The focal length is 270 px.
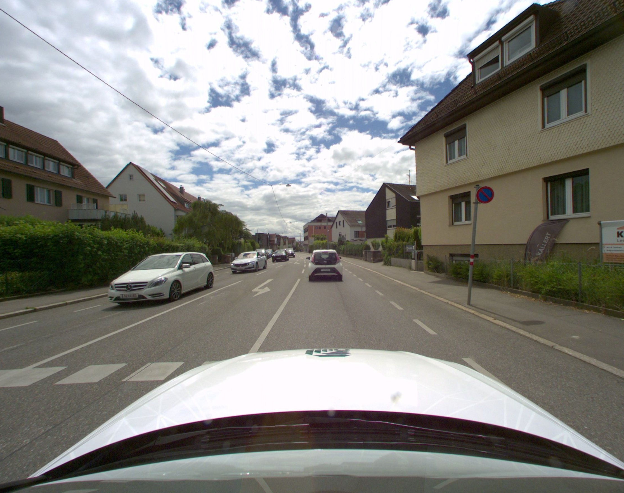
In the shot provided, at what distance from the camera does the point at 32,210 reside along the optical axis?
2119 cm

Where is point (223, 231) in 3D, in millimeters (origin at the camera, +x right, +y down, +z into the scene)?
(-10449, -1742, 32792)

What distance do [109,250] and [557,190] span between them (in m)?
18.5

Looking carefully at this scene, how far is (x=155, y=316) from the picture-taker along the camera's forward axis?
655 cm

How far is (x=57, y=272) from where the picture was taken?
11796 mm

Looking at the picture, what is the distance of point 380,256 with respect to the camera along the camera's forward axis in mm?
26391

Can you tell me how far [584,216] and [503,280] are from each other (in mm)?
2947

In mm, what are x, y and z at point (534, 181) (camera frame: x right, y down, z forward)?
(7521, -2169, 8774)

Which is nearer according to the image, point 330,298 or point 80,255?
point 330,298

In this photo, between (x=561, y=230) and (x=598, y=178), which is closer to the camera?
(x=598, y=178)

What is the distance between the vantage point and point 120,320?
6.30 metres

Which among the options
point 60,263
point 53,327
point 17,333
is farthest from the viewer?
point 60,263

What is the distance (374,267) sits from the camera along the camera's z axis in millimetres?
19913

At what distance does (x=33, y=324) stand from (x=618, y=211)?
1498 centimetres

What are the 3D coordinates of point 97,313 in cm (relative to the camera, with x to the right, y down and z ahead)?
(-562, 175, 742)

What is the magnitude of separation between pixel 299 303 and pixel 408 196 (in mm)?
31378

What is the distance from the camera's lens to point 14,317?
7576 millimetres

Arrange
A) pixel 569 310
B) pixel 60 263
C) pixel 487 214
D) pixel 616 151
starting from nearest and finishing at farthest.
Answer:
pixel 569 310 < pixel 616 151 < pixel 487 214 < pixel 60 263

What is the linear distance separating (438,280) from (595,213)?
5125 millimetres

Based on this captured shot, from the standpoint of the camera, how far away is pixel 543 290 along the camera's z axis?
248 inches

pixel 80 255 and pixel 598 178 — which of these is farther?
pixel 80 255

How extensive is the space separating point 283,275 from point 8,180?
67.7 feet

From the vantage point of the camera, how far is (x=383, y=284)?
10988mm
